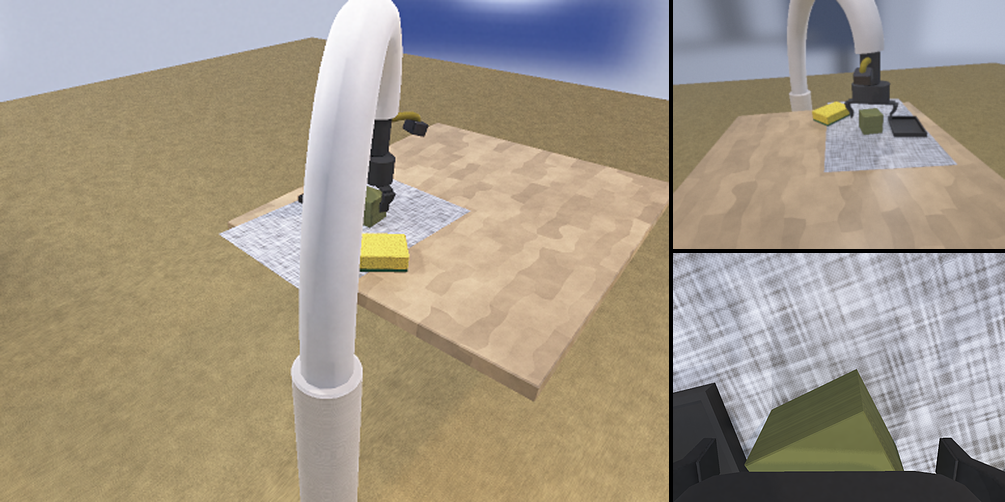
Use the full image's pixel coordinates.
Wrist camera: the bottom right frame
the block at (826, 433) depth: 120 millimetres
estimated 3D distance, the tray at (700, 427) to the block at (826, 433): 95 millimetres
distance pixel (914, 362) to pixel (742, 312): 95 millimetres
Euclidean distance pixel (1004, 382) to pixel (777, 344): 128 millimetres
pixel (851, 398)/pixel (914, 362) closer to camera: pixel (851, 398)
the tray at (700, 427) camera range: 177 millimetres
pixel (1004, 382) z-depth: 170 millimetres
spatial distance pixel (701, 358) to pixel (694, 334): 13 millimetres
